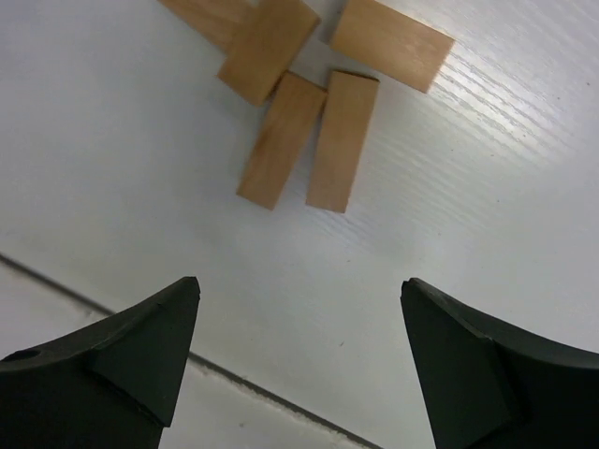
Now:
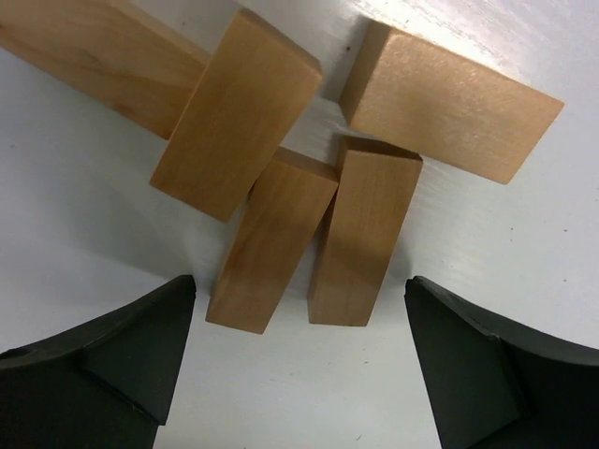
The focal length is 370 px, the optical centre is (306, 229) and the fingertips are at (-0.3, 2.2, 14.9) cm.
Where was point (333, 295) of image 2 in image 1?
[322, 180]
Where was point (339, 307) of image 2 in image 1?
[326, 190]
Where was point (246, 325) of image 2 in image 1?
[262, 200]
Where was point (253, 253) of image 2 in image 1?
[271, 143]
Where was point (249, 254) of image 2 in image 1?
[268, 143]
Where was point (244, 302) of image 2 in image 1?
[263, 180]
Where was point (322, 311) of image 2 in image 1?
[315, 193]
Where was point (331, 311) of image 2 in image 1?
[321, 193]
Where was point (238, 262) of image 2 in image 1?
[261, 148]
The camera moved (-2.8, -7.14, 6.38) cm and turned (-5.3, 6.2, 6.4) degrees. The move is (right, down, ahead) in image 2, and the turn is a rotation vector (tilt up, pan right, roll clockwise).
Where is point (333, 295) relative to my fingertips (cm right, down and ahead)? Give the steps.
Same point in image 1: (322, 180)
Lens distortion: small
Without the rotation = (322, 180) rotated by (5.3, -6.2, -6.4) degrees = (274, 145)
Parallax in y = 145 − 295 = -150 px
Pixels from centre = 145 − 229 = -84 px
Depth = (focal length × move down − pixels from centre × move ahead) ÷ parallax = (370 × (-7.14) − (-84) × 6.38) ÷ (-150) = (-2641.8 − (-535.92)) ÷ (-150) = -2105.88 ÷ (-150) = 14.0 cm
Right of the camera = (x − centre x) × depth ÷ focal length = (333 − 306) × 14.0 ÷ 370 = 1.0 cm
Down from the camera = (y − centre y) × depth ÷ focal length = (295 − 229) × 14.0 ÷ 370 = 2.5 cm
Offset = (right, down, depth) − fingertips = (1.0, 2.5, 14.0) − (-0.3, 2.2, 14.9) = (1.3, 0.3, -0.9) cm
Between the fingers? yes
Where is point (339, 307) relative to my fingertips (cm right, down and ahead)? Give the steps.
Same point in image 1: (326, 190)
Lens distortion: small
Without the rotation = (326, 190) rotated by (5.3, -6.2, -6.4) degrees = (279, 155)
Parallax in y = 155 − 307 = -152 px
Pixels from centre = 155 − 229 = -74 px
Depth = (focal length × move down − pixels from centre × move ahead) ÷ parallax = (370 × (-7.14) − (-74) × 6.38) ÷ (-152) = (-2641.8 − (-472.12)) ÷ (-152) = -2169.68 ÷ (-152) = 14.3 cm
Right of the camera = (x − centre x) × depth ÷ focal length = (339 − 306) × 14.3 ÷ 370 = 1.3 cm
Down from the camera = (y − centre y) × depth ÷ focal length = (307 − 229) × 14.3 ÷ 370 = 3.0 cm
Offset = (right, down, depth) − fingertips = (1.3, 3.0, 14.3) − (-0.3, 2.2, 14.9) = (1.6, 0.8, -0.6) cm
Between the fingers? yes
